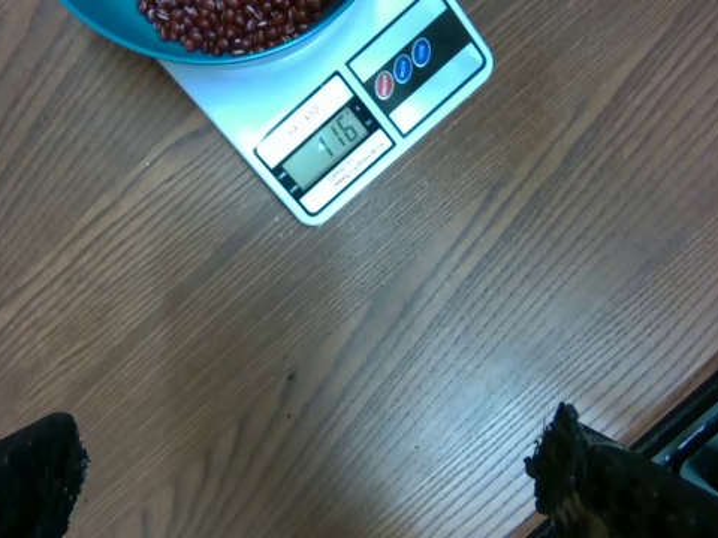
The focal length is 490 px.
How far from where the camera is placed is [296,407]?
1.059 feet

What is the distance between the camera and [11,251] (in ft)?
0.949

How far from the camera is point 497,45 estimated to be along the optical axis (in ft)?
1.018

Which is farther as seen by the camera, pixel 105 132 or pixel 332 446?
pixel 332 446

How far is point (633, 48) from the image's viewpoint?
1.053 ft

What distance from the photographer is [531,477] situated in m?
0.349

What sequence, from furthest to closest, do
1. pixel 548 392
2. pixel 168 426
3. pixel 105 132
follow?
1. pixel 548 392
2. pixel 168 426
3. pixel 105 132

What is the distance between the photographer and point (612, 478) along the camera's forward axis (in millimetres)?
80

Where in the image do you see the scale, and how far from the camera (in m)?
[355, 127], 0.290 m

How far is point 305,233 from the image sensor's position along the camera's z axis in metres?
0.310

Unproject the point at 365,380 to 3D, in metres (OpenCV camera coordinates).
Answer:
(0.004, 0.075, 0.326)

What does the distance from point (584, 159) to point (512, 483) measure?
226mm

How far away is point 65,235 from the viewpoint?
0.292 m

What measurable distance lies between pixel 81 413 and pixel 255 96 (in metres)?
0.233

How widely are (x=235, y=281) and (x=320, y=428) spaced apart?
11.4cm

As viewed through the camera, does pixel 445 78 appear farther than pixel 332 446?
No

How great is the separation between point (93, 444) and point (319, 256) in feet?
0.647

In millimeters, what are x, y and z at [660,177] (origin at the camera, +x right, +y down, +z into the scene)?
(197, -60, 333)
